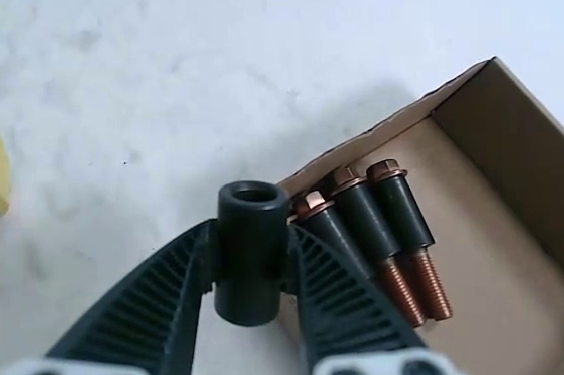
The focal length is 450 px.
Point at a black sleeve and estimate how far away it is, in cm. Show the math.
Location: (249, 257)
Opposite edges: (247, 326), (255, 182)
Apparent size = √((255 − 247)² + (326 − 182)²) = 144 px
Physical size ≈ 4.2 cm
Distance = focal length × physical size / apparent size = 450 × 4.2 / 144 = 13.1 cm
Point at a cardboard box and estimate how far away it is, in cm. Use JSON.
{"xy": [503, 157], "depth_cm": 23.8}
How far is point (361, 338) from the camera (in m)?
0.086
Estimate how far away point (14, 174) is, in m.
0.190
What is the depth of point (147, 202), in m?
0.199
